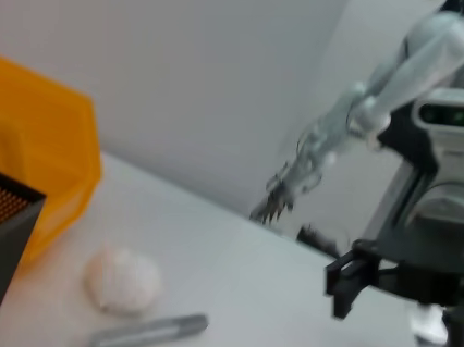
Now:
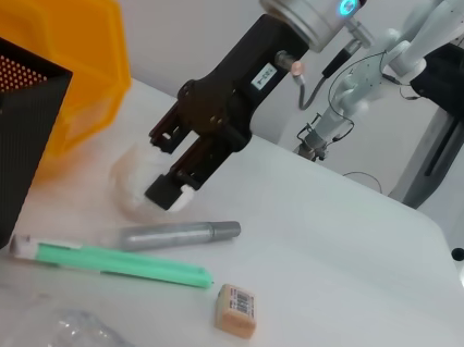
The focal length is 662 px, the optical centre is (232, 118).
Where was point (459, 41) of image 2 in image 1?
[421, 98]
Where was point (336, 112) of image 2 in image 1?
[304, 164]
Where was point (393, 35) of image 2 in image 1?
[359, 89]
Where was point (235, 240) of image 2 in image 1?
[203, 334]
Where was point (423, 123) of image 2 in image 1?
[390, 170]
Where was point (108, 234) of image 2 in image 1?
[77, 338]
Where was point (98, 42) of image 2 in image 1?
[71, 137]
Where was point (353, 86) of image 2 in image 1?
[321, 138]
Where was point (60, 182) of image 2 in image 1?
[31, 281]
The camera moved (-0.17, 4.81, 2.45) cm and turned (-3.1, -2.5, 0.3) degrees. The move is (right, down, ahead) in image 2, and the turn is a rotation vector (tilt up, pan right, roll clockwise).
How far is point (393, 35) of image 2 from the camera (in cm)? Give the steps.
In image 1: (359, 89)
Lens distortion: small
Without the rotation = (359, 89) rotated by (3.1, 2.5, -0.3) degrees = (390, 52)
Parallax in y = 52 - 35 = 17 px
Pixels from centre = 52 - 118 = -66 px
Depth = (focal length * move down - pixels from centre * move ahead) / parallax = (662 * 4.81 - (-66) * 2.45) / 17 = (3184.22 - (-161.7)) / 17 = 3345.92 / 17 = 196.8 cm
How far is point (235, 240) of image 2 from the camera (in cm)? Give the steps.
In image 1: (203, 334)
Lens distortion: small
Without the rotation = (203, 334) rotated by (3.1, 2.5, -0.3) degrees = (233, 295)
Parallax in y = 295 - 240 = 55 px
Pixels from centre = 295 - 118 = 177 px
Depth = (focal length * move down - pixels from centre * move ahead) / parallax = (662 * 4.81 - 177 * 2.45) / 55 = (3184.22 - 433.65) / 55 = 2750.57 / 55 = 50.0 cm
